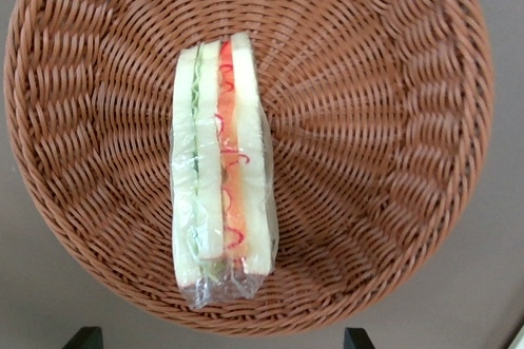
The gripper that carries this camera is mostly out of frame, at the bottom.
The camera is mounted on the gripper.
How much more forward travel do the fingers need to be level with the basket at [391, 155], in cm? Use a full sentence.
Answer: Depth-wise, along the approach, the basket at [391, 155] lies in front of the fingers by 13.1 cm.
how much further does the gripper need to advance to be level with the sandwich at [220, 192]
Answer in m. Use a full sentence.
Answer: The gripper's remaining advance to be level with the sandwich at [220, 192] is 0.053 m.
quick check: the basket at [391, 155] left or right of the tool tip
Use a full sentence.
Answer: Relative to the gripper, the basket at [391, 155] is on the right.
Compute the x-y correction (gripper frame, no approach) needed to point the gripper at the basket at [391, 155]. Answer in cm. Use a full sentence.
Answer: The in-plane displacement from the gripper axis to the basket at [391, 155] amounts to 10.6 cm to the right and 6.4 cm up.
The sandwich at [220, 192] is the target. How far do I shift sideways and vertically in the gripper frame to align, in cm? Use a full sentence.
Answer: To line the gripper up with the sandwich at [220, 192] in its own frame, it should move 0.6 cm to the left and 5.0 cm up.
